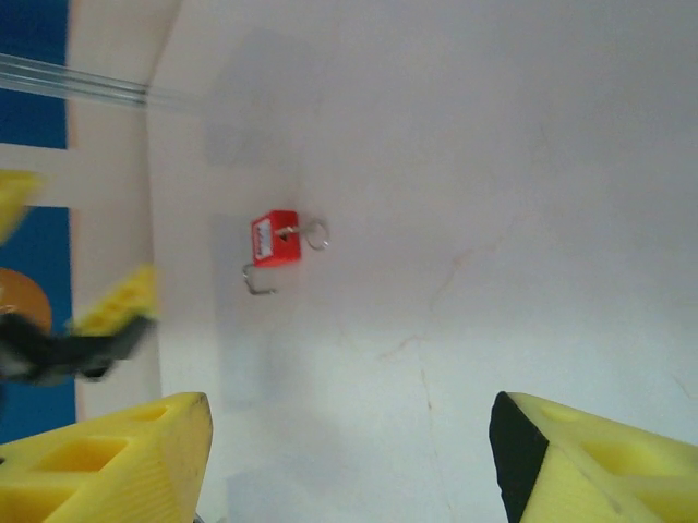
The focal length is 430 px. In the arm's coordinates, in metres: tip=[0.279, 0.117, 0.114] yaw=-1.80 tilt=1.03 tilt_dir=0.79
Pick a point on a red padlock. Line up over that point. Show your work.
Red padlock: at (274, 238)
Where the gripper would land: (588, 356)
Error right in the image ≈ -0.213 m
Error up in the image ≈ 0.051 m
Image right, in the arm's axes = (cos(yaw), sin(yaw)) = (cos(-1.80), sin(-1.80)) = (-0.227, -0.974)
Image up, in the arm's axes = (-sin(yaw), cos(yaw)) = (0.974, -0.227)
Move = error right · image right + error up · image up = -0.213 · (-0.227, -0.974) + 0.051 · (0.974, -0.227) = (0.098, 0.196) m
New position = tip + move = (0.279, 0.117) + (0.098, 0.196) = (0.377, 0.313) m
Distance to move = √(0.098² + 0.196²) = 0.219 m
Lined up to begin with (within 0.02 m)? 0.219 ≥ 0.02, so no
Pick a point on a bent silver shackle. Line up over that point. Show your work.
Bent silver shackle: at (259, 282)
Where the gripper would land: (588, 356)
Error right in the image ≈ -0.291 m
Error up in the image ≈ 0.014 m
Image right, in the arm's axes = (cos(yaw), sin(yaw)) = (cos(-1.80), sin(-1.80)) = (-0.227, -0.974)
Image up, in the arm's axes = (-sin(yaw), cos(yaw)) = (0.974, -0.227)
Move = error right · image right + error up · image up = -0.291 · (-0.227, -0.974) + 0.014 · (0.974, -0.227) = (0.080, 0.280) m
New position = tip + move = (0.279, 0.117) + (0.080, 0.280) = (0.359, 0.397) m
Distance to move = √(0.080² + 0.280²) = 0.291 m
Lined up to begin with (within 0.02 m)? 0.291 ≥ 0.02, so no
